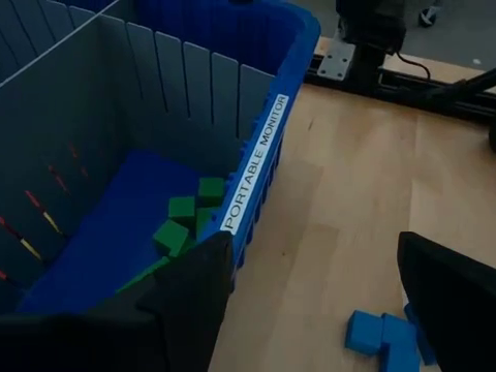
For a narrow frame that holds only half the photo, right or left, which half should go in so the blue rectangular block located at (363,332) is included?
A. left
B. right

B

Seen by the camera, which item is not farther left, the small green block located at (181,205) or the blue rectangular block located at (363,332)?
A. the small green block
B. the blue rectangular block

B

